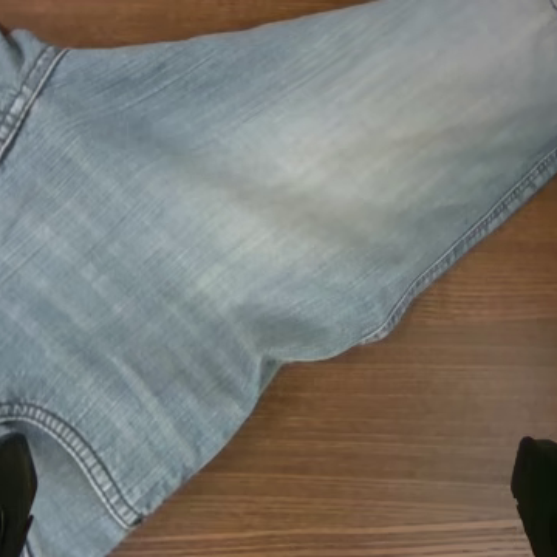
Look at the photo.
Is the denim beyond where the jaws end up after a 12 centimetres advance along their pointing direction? yes
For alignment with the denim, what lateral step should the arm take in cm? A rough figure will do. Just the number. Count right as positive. -11
